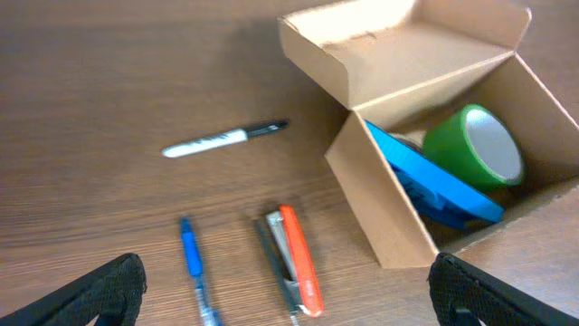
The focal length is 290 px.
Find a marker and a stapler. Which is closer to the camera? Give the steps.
Marker: at (236, 136), depth ≈ 32.2 cm
Stapler: at (278, 227), depth ≈ 28.8 cm
Compare the depths: 28.8 < 32.2
Closer to the camera: stapler
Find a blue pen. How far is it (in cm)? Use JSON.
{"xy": [195, 263], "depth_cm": 27.3}
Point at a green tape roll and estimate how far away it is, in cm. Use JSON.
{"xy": [469, 145], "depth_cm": 27.6}
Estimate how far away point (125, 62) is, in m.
0.352
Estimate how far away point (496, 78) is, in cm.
31.2
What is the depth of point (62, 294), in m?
0.066
